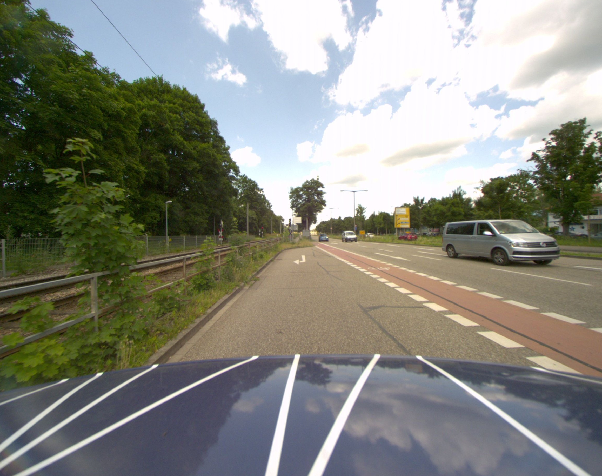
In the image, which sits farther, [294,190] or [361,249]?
[294,190]

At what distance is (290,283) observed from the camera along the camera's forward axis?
315 inches

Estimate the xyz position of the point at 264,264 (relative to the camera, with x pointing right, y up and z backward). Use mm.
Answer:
(-1835, -1311, -11711)

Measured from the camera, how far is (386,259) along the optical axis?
13.9 m

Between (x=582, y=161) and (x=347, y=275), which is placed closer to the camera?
(x=347, y=275)

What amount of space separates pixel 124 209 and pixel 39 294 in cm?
1342

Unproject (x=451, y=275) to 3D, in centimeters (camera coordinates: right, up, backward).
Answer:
(539, -135, -856)

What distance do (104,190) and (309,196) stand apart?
33.2m

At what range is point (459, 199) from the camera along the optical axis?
3994 cm

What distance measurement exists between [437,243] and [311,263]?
24.7 ft

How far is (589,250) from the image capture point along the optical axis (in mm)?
17882

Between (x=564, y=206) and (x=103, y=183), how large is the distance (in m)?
49.7

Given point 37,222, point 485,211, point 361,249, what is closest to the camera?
point 37,222

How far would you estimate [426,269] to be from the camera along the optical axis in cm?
1010

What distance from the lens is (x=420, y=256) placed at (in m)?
14.7

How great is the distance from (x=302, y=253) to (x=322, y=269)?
8.62 m

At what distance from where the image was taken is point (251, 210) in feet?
219

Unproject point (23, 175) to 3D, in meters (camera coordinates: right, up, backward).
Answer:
(-15.09, 3.41, -12.60)

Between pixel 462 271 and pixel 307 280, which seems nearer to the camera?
pixel 307 280

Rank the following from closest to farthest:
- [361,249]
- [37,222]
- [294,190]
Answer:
[37,222]
[361,249]
[294,190]

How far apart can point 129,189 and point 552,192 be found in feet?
155

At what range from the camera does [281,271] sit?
10603 millimetres

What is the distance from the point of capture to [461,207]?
4050cm
